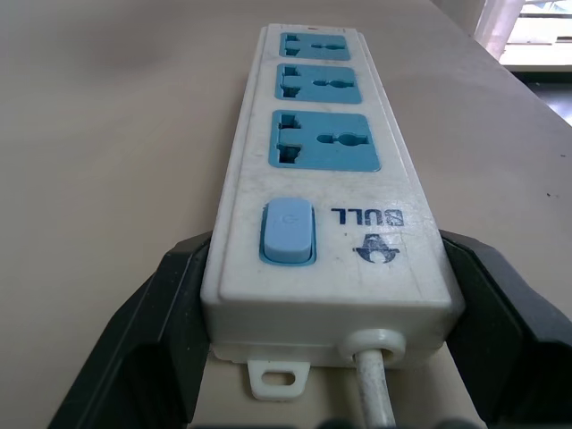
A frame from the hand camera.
Guess how far the spot at pixel 527,171 is from the lens. 0.162 meters.
Depth-wise, how much farther is the spot at pixel 329,66 than the spot at pixel 441,264? 0.074 meters.
Compute the depth of the spot at pixel 246,265 in camera coordinates. 0.078 meters.
Depth estimate for the spot at pixel 513,287, please. 0.068 meters.
Between the spot at pixel 246,265 and the spot at pixel 527,171, what's the distance? 0.150 meters.
